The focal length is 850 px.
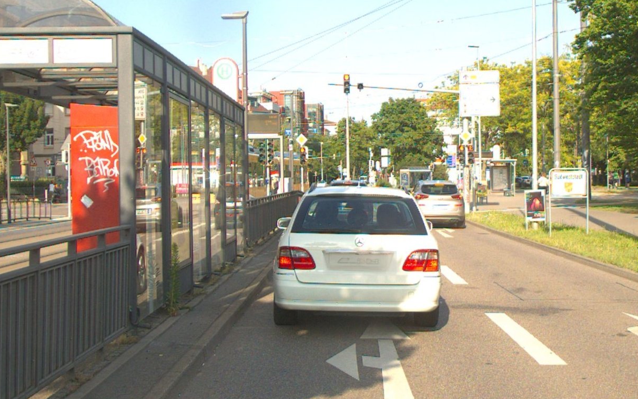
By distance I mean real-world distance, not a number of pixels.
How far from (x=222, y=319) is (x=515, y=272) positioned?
751cm

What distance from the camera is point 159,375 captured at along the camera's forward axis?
6.32 meters

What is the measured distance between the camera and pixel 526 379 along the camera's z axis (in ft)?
22.0

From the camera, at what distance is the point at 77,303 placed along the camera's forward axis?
585 centimetres

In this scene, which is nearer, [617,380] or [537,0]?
[617,380]

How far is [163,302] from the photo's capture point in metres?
8.82

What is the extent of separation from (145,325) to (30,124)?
56840mm

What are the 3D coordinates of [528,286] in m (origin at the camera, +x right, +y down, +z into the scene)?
(3.20, 1.27, 12.85)

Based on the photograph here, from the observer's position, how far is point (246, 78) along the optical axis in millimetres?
17444

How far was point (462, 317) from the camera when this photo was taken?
32.5 feet

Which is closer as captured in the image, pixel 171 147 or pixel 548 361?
pixel 548 361

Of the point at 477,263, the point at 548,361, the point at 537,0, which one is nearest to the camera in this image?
the point at 548,361

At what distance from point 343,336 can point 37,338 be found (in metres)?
3.86

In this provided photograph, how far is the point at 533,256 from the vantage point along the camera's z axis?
1829 centimetres

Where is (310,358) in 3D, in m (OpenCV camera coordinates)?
(-0.07, 1.33, 7.54)

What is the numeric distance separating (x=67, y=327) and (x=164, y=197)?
10.6 ft

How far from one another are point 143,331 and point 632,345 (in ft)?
15.2

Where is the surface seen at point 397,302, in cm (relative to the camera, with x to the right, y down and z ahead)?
(75, 93, 809)

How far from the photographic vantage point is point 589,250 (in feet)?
57.5

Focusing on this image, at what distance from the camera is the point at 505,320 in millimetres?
9559

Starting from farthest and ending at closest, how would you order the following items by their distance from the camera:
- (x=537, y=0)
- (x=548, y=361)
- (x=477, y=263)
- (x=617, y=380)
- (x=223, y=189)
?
(x=537, y=0) > (x=477, y=263) > (x=223, y=189) > (x=548, y=361) > (x=617, y=380)

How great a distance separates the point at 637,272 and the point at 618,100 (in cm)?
2184

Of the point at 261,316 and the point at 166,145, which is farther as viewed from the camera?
the point at 261,316
